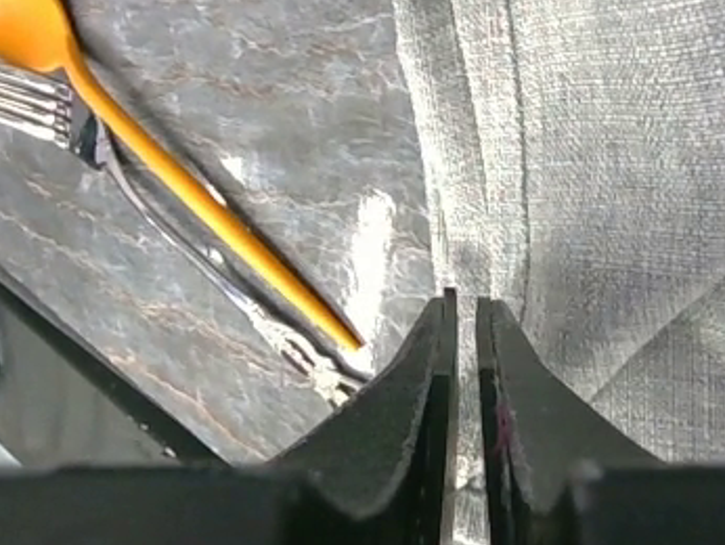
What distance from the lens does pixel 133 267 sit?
0.309 meters

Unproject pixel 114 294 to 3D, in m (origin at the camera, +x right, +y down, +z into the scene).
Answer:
(-0.093, 0.008, 0.329)

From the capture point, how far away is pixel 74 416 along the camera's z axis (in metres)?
0.403

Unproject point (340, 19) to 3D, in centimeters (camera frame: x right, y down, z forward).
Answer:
(-0.5, -5.9, 18.9)

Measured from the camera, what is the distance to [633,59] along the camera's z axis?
5.20 inches

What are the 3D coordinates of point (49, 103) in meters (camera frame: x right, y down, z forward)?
(-0.108, -0.059, 0.299)

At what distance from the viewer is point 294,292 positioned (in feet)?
0.790

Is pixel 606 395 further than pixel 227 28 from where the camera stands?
No

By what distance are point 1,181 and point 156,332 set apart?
0.100 metres

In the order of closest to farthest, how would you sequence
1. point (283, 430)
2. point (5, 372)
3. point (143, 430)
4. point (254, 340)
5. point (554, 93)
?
1. point (283, 430)
2. point (554, 93)
3. point (254, 340)
4. point (143, 430)
5. point (5, 372)

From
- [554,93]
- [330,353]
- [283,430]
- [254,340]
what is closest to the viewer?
[283,430]

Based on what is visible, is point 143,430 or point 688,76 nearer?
point 688,76

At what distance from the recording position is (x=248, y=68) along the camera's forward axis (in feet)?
0.717

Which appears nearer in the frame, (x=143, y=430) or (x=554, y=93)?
(x=554, y=93)

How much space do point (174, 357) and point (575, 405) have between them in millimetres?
241

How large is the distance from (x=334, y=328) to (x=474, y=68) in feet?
0.328

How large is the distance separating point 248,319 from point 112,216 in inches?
2.79

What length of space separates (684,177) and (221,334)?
186 mm

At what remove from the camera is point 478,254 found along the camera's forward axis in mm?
181

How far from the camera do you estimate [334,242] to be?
225mm

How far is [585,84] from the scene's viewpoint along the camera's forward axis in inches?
5.59

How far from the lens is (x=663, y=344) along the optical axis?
15.4 cm
